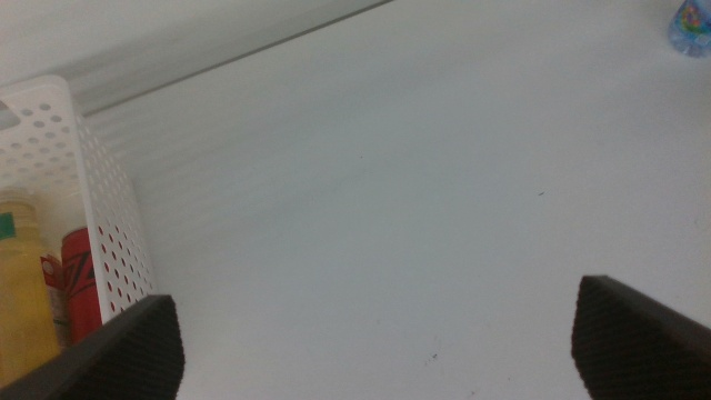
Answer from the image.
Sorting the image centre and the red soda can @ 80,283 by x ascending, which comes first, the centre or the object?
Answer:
the object
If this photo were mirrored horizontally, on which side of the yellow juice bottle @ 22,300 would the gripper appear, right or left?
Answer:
left
